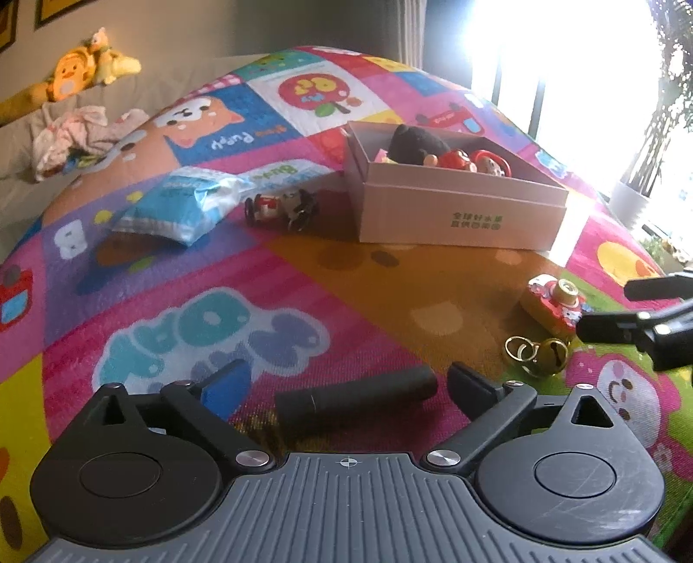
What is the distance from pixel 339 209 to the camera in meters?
0.316

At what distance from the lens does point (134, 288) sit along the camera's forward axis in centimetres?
20.3

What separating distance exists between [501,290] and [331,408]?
0.169 meters

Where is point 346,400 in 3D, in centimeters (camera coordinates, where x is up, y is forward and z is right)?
(-4.8, 13.0, -0.1)

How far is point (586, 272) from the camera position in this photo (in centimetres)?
26.4

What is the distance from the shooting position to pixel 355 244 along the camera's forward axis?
0.265 m

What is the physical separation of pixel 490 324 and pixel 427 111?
521mm

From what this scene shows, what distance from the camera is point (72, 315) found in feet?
0.578

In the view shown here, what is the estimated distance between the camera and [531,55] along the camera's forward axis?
6.918ft

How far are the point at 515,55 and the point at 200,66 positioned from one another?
299.8 cm

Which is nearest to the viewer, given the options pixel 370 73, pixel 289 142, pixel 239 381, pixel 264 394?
pixel 239 381

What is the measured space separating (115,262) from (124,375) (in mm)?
132

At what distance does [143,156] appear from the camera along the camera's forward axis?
33.7 centimetres

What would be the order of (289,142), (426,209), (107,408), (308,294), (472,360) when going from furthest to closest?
(289,142) > (426,209) > (308,294) > (472,360) > (107,408)

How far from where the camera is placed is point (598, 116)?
68.82 inches

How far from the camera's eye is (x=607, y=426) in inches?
2.40

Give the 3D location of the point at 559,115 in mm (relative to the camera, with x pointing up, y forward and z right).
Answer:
(1520, 2137, 1880)

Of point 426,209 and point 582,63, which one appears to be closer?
point 426,209

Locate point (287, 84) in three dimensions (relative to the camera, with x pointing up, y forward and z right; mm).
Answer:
(375, 514, -113)

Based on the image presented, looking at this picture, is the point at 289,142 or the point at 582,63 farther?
the point at 582,63

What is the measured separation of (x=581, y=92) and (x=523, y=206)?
2.821m

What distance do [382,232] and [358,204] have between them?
0.033 meters

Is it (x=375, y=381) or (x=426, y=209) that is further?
(x=426, y=209)
